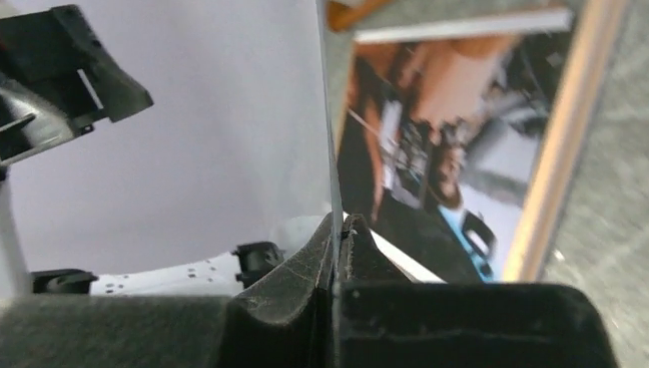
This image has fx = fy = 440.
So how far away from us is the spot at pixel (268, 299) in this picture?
It's roughly 7.7 cm from the lens.
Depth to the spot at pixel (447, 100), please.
Roughly 48.3 cm.
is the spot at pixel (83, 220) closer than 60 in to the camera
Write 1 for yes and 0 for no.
1
